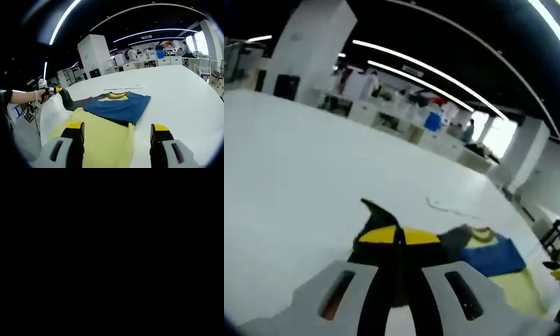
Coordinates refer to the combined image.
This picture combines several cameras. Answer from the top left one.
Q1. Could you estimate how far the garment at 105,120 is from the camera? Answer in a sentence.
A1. The depth of the garment at 105,120 is 0.8 feet.

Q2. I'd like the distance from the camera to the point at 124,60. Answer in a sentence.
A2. From the lens, the point at 124,60 is about 7.9 feet away.

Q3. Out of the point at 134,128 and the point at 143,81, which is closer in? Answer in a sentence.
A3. Of the point at 134,128 and the point at 143,81, the shallower in depth is the point at 134,128.

